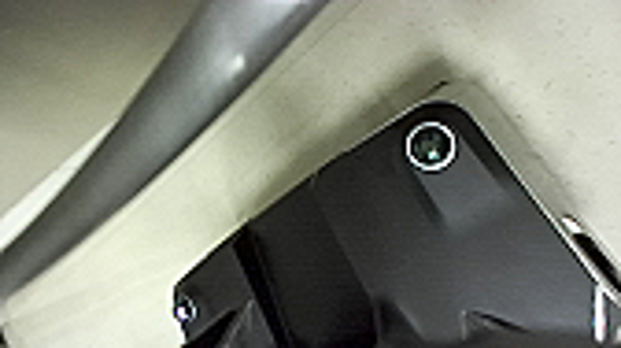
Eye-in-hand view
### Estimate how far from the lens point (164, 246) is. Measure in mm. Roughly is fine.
1101

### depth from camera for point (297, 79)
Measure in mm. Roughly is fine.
764

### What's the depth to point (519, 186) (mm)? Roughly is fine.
344

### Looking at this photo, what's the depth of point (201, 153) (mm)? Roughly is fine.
947

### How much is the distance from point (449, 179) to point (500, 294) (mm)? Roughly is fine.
132

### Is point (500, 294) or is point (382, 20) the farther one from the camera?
point (382, 20)

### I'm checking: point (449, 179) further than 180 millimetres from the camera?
Yes.

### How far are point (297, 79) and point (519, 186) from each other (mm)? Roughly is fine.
537

